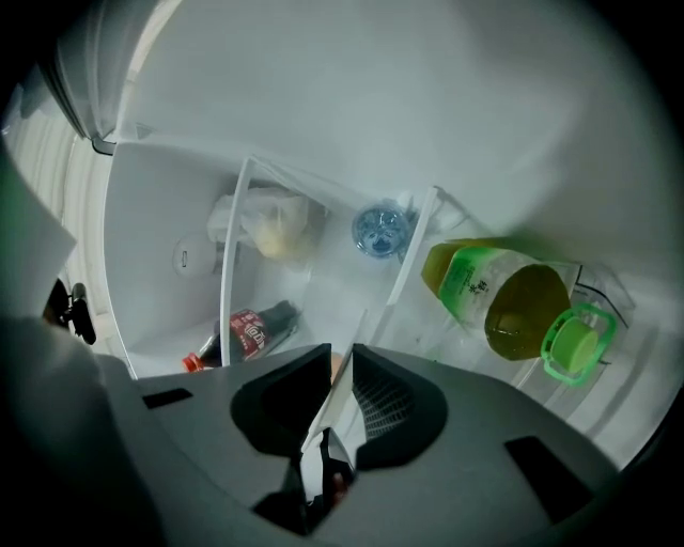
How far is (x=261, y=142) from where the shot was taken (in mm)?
118

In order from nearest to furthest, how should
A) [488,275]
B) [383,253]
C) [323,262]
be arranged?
[488,275] < [383,253] < [323,262]

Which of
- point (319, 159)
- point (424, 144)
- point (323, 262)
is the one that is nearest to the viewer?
point (424, 144)

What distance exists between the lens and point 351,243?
15.99 inches

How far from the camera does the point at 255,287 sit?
491mm

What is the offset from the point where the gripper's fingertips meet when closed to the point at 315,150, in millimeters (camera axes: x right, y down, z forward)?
(-18, -156, 12)

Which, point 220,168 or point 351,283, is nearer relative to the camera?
point 220,168

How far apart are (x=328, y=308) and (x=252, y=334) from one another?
0.216 m

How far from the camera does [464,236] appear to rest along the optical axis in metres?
0.201

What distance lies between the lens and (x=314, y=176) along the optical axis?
18.8cm

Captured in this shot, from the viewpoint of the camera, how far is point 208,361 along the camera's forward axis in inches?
8.83

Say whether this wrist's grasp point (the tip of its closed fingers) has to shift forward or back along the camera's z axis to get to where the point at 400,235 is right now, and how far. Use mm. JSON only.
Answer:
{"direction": "forward", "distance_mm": 92}

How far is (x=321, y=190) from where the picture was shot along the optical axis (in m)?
0.246

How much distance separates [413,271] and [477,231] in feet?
0.704

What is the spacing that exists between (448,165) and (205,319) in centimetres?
57.4

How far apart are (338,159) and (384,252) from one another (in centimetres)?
13.0

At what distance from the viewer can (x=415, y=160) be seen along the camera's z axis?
9.1cm

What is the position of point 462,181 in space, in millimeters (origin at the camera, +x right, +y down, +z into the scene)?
(81, -62, 89)

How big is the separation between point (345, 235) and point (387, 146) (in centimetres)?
32.0

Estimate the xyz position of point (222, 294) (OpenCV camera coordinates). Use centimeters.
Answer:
(-16.3, 3.2, 18.4)

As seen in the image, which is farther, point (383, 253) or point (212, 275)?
point (212, 275)

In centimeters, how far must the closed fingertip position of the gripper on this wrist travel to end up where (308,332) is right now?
42.4

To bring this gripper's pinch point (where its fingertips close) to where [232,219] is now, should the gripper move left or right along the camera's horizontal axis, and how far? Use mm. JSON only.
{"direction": "left", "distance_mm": 124}

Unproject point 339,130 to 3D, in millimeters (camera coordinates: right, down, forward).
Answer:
(-4, -89, 84)

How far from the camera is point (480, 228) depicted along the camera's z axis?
0.490 ft

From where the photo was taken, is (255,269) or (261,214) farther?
(255,269)

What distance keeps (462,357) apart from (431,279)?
26.5cm
